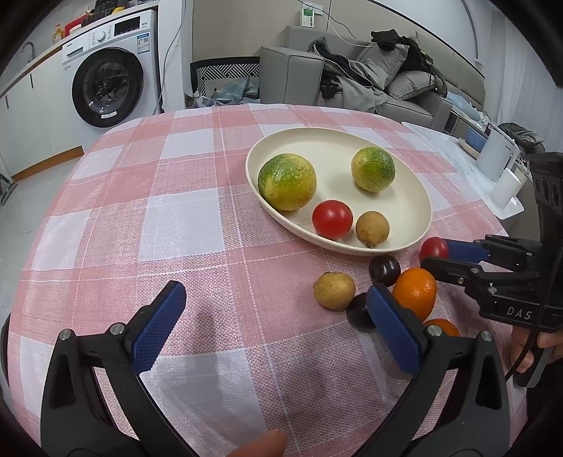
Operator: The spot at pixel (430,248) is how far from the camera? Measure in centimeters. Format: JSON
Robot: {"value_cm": 14.9}
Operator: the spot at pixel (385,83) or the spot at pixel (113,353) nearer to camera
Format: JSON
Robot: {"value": "spot at pixel (113,353)"}
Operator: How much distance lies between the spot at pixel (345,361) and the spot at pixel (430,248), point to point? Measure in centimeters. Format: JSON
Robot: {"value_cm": 11.7}
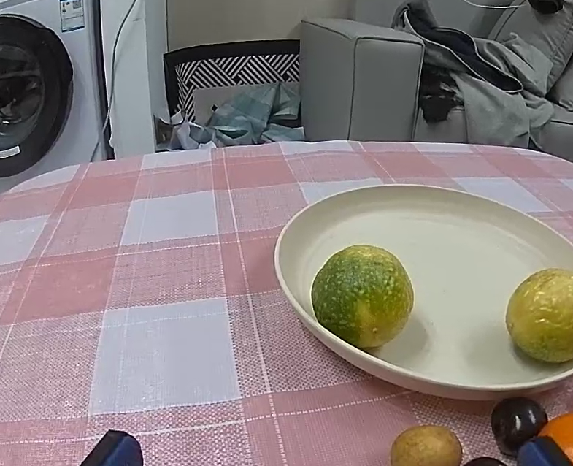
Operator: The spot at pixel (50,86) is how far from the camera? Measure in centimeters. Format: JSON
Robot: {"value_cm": 105.8}
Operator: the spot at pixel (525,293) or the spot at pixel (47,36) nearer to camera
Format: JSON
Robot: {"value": "spot at pixel (525,293)"}
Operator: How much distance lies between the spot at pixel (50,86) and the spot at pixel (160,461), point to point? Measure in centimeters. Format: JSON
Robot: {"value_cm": 118.9}
